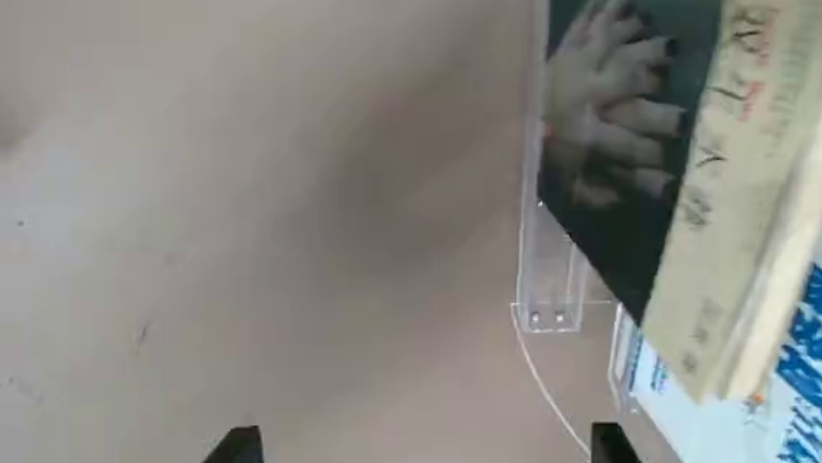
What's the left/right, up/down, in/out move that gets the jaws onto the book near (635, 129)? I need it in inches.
right by 3.4 inches, up by 3.5 inches, forward by 4.4 inches
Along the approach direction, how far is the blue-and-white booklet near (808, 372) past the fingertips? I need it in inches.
roughly 2.3 inches
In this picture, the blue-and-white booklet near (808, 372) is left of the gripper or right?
right
